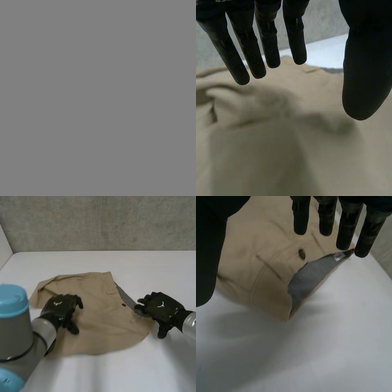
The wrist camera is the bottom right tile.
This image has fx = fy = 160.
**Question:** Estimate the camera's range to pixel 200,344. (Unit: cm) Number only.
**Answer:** 12.7

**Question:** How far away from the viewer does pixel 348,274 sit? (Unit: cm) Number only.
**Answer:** 37.3

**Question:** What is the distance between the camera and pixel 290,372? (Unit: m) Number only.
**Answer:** 0.152

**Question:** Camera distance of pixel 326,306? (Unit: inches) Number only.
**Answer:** 9.7

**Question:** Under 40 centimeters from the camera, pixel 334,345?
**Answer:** Yes.

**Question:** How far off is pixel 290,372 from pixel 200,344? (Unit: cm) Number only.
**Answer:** 8.2

